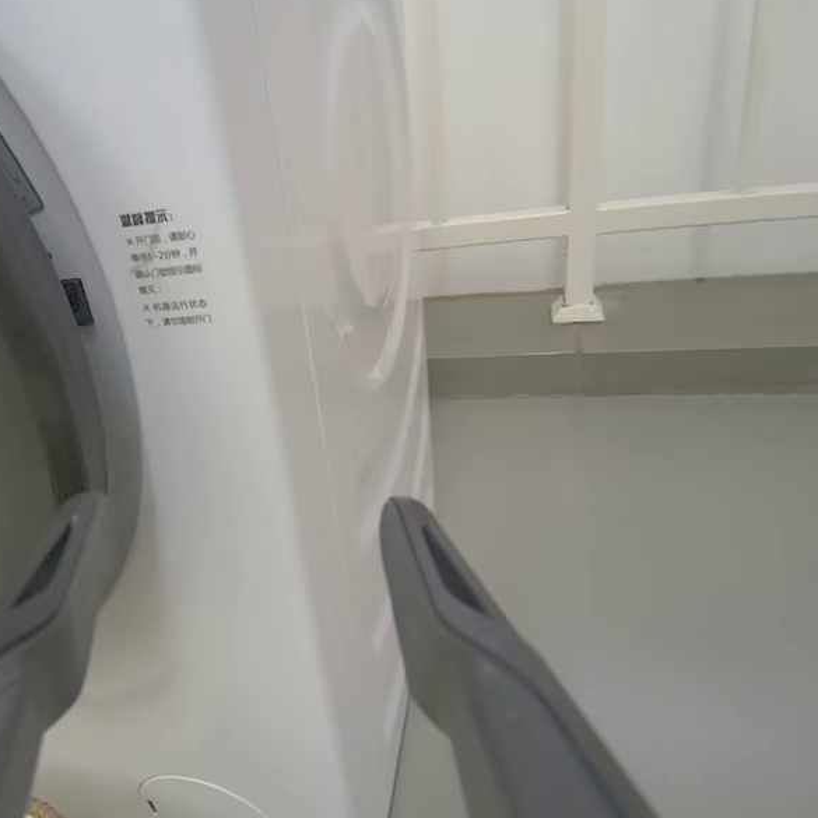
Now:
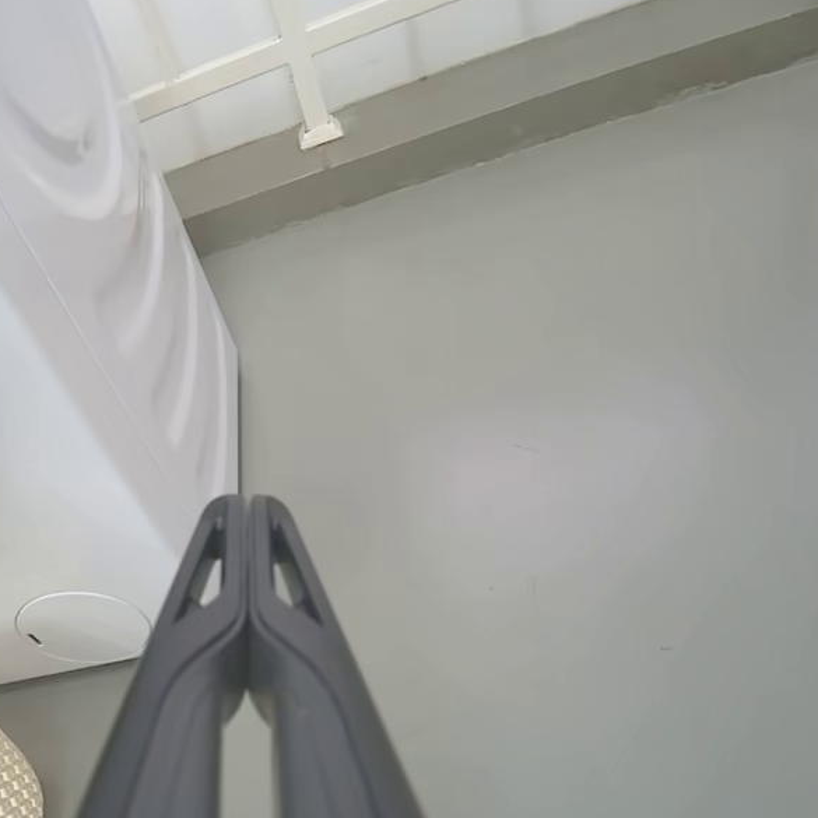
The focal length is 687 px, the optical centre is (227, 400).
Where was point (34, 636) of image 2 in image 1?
[152, 804]
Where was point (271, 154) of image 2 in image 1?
[516, 317]
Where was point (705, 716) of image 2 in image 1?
out of view
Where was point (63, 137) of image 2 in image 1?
[371, 306]
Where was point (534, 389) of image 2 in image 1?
[804, 715]
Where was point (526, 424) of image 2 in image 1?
[788, 760]
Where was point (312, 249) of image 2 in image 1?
[534, 431]
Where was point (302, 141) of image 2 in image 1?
[556, 314]
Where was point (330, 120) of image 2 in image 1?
[593, 301]
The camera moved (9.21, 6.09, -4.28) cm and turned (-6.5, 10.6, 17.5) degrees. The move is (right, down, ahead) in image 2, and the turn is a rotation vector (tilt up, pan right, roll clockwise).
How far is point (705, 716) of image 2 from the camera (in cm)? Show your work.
Match in image 1: out of view, so can't triangulate
Depth ≈ 39.2 cm
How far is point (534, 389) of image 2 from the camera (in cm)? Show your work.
Match in image 1: (804, 715)
Lens distortion: too large to triangulate
Depth ≈ 64.7 cm
